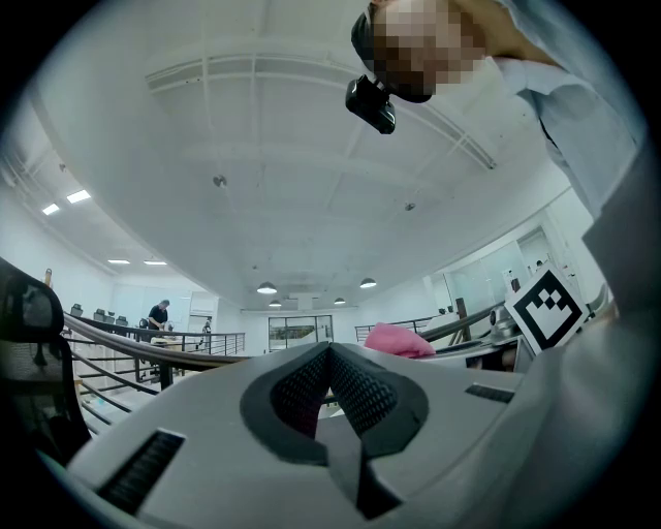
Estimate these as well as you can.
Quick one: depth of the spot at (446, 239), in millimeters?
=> roughly 3410 millimeters
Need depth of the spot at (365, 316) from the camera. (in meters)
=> roughly 7.859 meters
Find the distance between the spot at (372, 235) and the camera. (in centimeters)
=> roughly 458.5 centimeters
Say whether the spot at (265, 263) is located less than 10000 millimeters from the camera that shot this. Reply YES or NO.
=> YES
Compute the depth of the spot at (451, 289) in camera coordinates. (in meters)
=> roughly 4.860 meters
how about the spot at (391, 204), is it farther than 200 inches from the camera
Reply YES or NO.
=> NO
